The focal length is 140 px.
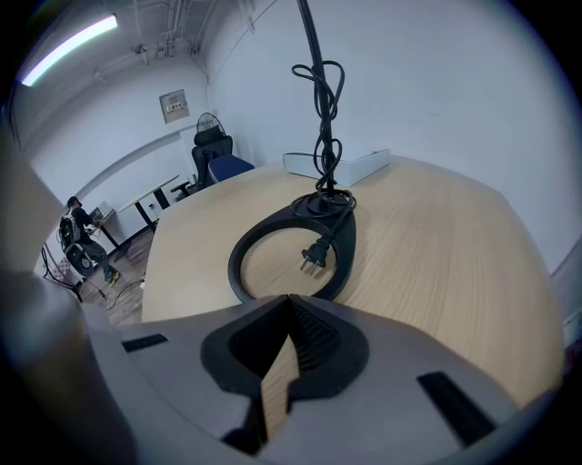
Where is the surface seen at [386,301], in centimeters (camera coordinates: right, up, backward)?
(8.8, -6.8, -10.6)

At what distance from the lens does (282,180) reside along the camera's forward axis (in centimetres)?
40.2

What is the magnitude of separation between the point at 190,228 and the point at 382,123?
0.936m

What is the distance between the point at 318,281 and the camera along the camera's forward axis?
136 millimetres

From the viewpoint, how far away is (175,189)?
1.065m

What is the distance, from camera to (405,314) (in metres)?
0.091

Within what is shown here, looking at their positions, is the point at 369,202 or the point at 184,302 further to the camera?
the point at 369,202

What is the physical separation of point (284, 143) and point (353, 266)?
4.501 feet

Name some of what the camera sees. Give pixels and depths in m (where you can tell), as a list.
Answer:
- plug (316, 257): 0.142 m
- stem (323, 101)

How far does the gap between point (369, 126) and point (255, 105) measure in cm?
125.0

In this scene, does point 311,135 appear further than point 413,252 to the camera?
Yes

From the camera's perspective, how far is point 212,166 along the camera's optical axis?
82.7 centimetres

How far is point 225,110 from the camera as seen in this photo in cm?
167.4

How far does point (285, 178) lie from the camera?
1.346ft

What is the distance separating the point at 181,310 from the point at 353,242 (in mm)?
219

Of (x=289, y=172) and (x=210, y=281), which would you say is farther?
(x=289, y=172)

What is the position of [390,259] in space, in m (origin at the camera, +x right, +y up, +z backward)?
(0.116, -0.035, -0.140)

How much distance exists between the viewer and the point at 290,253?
17.0 centimetres
